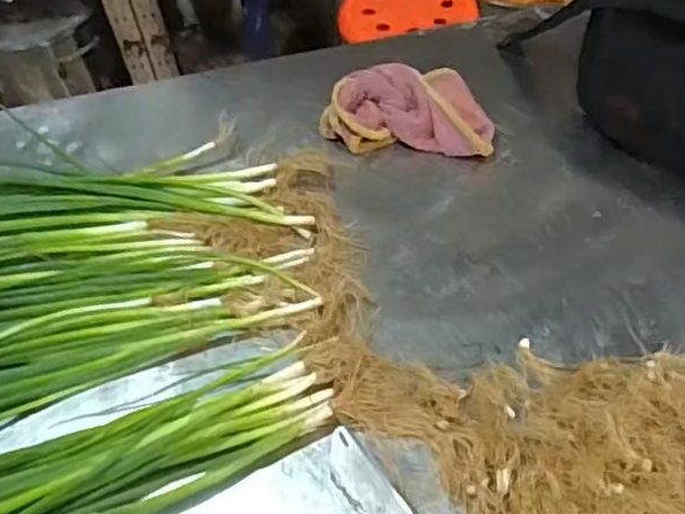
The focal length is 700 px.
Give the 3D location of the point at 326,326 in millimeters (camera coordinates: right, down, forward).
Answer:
(-11, 51, 516)

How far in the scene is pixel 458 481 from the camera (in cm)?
44.5

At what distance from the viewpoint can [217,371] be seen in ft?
1.646

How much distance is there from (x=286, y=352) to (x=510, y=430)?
16.4cm

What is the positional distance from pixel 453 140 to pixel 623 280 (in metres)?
0.188

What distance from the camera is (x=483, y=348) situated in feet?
1.665

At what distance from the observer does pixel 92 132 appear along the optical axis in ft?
2.118

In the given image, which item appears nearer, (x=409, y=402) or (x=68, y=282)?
(x=409, y=402)

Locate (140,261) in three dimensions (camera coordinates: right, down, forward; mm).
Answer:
(-150, 3, 535)

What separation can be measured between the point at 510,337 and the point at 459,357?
41 millimetres

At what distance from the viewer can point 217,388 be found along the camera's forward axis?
48.1 centimetres

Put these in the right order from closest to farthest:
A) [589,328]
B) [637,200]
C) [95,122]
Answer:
[589,328]
[637,200]
[95,122]

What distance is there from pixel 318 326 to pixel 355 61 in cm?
29.1

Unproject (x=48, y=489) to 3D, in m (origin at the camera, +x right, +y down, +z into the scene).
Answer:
(-0.174, 0.138, 0.431)

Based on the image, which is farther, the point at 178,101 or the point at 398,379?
the point at 178,101

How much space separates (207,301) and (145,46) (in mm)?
898

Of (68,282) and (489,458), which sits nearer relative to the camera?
(489,458)

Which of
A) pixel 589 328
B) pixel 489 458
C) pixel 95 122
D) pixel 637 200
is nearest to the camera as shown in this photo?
pixel 489 458

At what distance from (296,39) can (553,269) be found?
1.104 meters

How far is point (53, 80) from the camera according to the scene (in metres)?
1.331

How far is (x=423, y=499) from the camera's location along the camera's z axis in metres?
0.445

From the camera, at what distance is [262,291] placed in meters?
0.527

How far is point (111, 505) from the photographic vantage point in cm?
44.0
